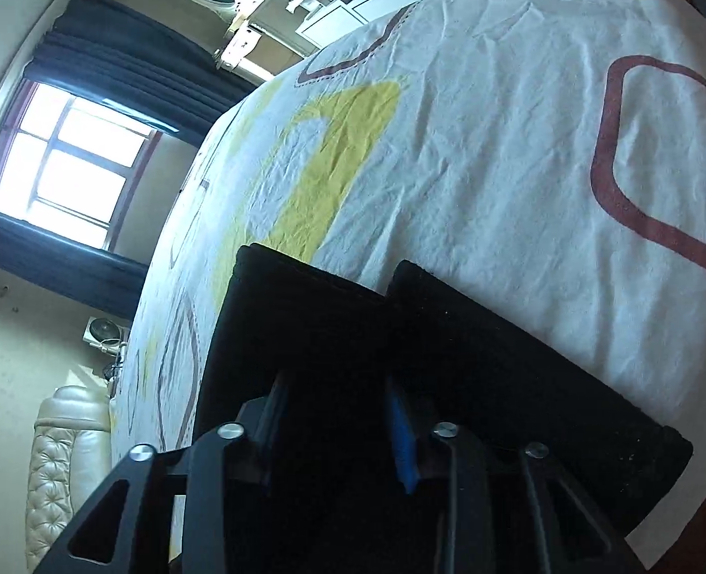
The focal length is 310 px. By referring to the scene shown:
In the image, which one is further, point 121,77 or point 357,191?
point 121,77

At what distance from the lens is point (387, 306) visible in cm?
12.3

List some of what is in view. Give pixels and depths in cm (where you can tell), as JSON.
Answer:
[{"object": "pants", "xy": [511, 352], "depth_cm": 8.8}, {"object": "sheet", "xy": [486, 161], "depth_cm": 11.5}, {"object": "window", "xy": [61, 171]}]

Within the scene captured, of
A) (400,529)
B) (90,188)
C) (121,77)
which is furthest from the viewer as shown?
(90,188)

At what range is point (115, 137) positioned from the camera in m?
2.20

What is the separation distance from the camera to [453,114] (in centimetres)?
13.6

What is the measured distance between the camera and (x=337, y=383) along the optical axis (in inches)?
4.60

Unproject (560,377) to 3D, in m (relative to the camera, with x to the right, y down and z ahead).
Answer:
(0.062, 0.026, 0.073)

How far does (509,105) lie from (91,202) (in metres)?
3.52

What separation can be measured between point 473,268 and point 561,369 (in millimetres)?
49

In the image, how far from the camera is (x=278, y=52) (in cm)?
179.7

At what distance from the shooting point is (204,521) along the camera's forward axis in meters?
0.04

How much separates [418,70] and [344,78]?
0.11 meters

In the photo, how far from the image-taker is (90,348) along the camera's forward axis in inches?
79.84

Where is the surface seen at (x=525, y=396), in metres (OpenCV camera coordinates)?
(0.054, 0.033, 0.080)

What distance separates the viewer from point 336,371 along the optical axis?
0.12m

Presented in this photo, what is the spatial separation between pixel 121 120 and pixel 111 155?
0.39 metres
